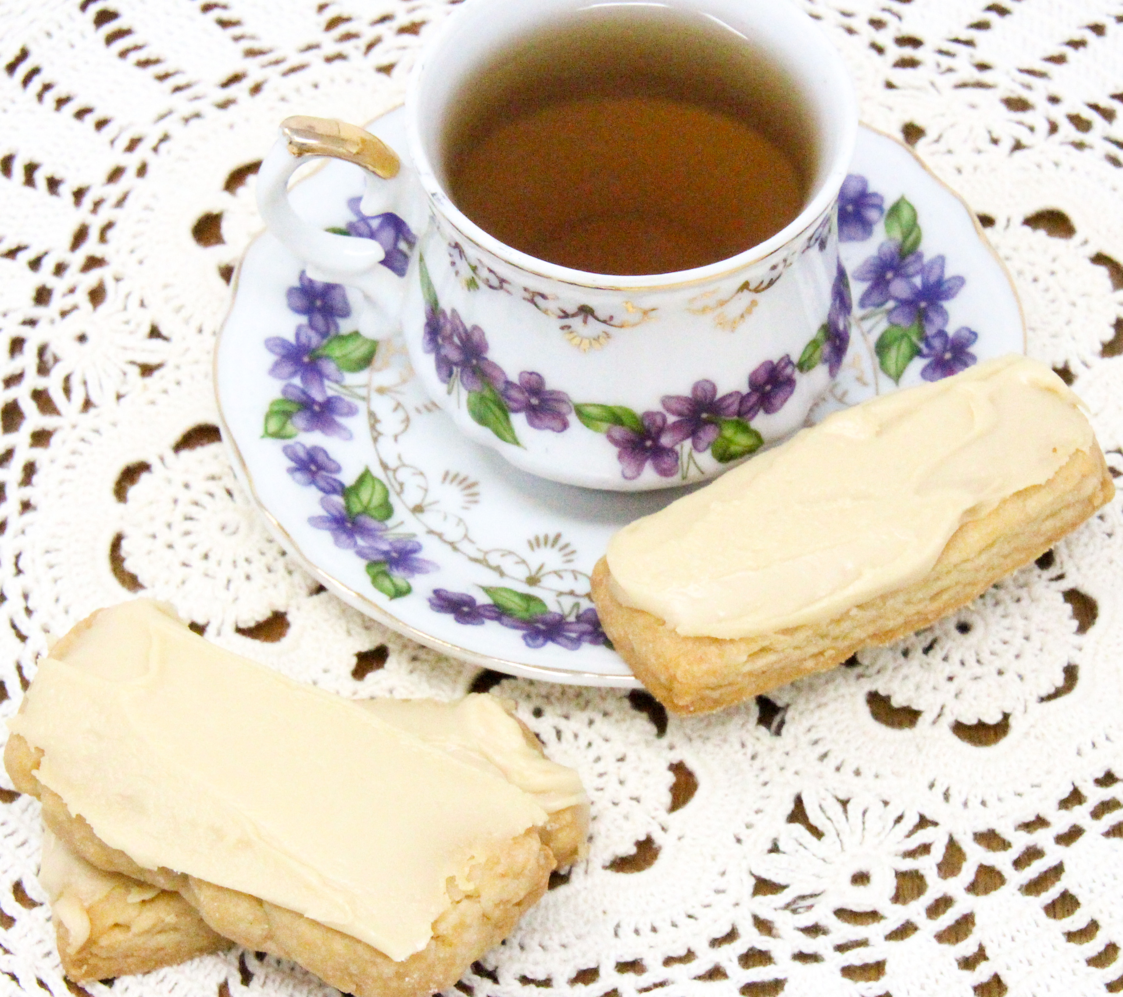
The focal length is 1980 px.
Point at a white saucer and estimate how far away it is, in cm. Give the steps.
Position in the image: (495, 509)
Opposite edges: (271, 525), (1012, 290)
Apparent size = √((1012 − 271)² + (525 − 290)²) = 777 px
Physical size ≈ 13.2 cm
Depth = focal length × physical size / apparent size = 1980 × 13.2 / 777 = 33.6 cm
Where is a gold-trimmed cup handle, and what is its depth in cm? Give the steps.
Position in the image: (338, 247)
Opposite edges: (302, 115), (390, 335)
Apparent size = √((390 − 302)² + (335 − 115)²) = 237 px
Physical size ≈ 3.9 cm
Depth = focal length × physical size / apparent size = 1980 × 3.9 / 237 = 32.6 cm
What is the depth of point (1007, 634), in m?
0.330
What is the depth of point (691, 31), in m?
0.330
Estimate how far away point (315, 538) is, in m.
0.325
